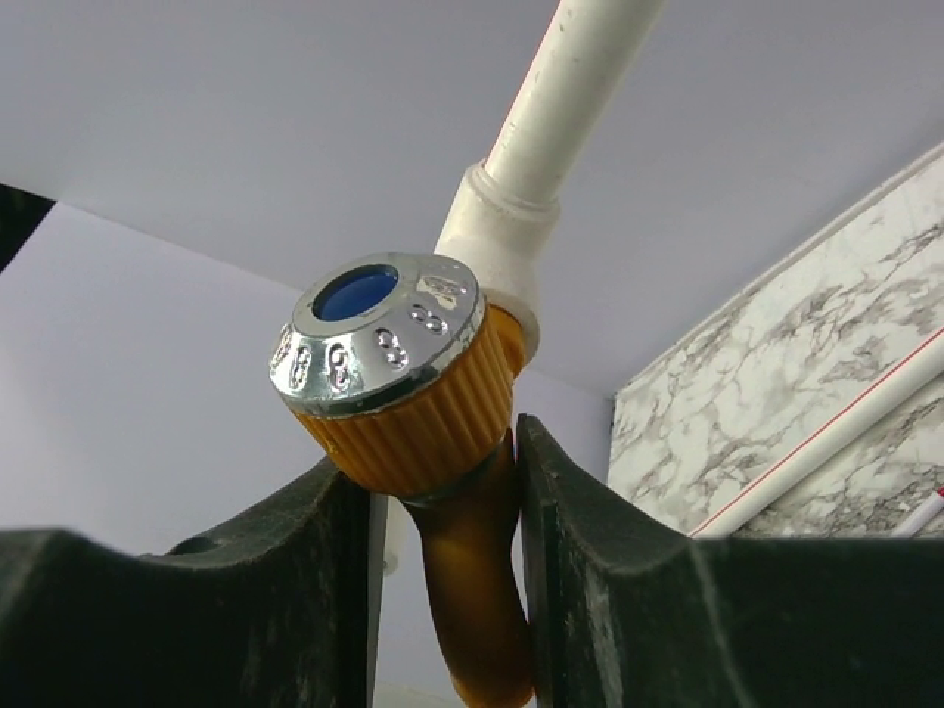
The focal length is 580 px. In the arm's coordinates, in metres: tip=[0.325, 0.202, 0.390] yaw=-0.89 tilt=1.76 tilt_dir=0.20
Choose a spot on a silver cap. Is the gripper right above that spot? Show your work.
Silver cap: pixel (385, 323)
Where the gripper would land: right of the picture
Offset right in the picture ≈ 0.039 m (as if seen from straight overhead; perspective puts the point's pixel left of the landing spot)
Offset up in the picture ≈ -0.049 m
Picture right, in the arm's axes = (cos(yaw), sin(yaw)) = (cos(-0.89), sin(-0.89)) = (0.629, -0.777)
Picture up, in the arm's axes = (-sin(yaw), cos(yaw)) = (0.777, 0.629)
Move = offset right × picture right + offset up × picture up = 0.039 × (0.629, -0.777) + (-0.049) × (0.777, 0.629) = (-0.014, -0.061) m
Target = tip + move = (0.325, 0.202) + (-0.014, -0.061) = (0.311, 0.141) m
Distance to move = √((-0.014)² + (-0.061)²) = 0.063 m
Lined up (within 0.02 m)? 0.063 ≥ 0.02, so no
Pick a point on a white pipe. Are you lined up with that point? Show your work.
White pipe: pixel (922, 365)
Where the gripper would land: right of the picture
Offset right in the picture ≈ 0.048 m (as if seen from straight overhead; perspective puts the point's pixel left of the landing spot)
Offset up in the picture ≈ 0.272 m
Picture right, in the arm's axes = (cos(yaw), sin(yaw)) = (cos(-0.89), sin(-0.89)) = (0.629, -0.777)
Picture up, in the arm's axes = (-sin(yaw), cos(yaw)) = (0.777, 0.629)
Move = offset right × picture right + offset up × picture up = 0.048 × (0.629, -0.777) + 0.272 × (0.777, 0.629) = (0.242, 0.134) m
Target = tip + move = (0.325, 0.202) + (0.242, 0.134) = (0.567, 0.336) m
Distance to move = √(0.242² + 0.134²) = 0.277 m
Lined up (within 0.02 m)? 0.277 ≥ 0.02, so no
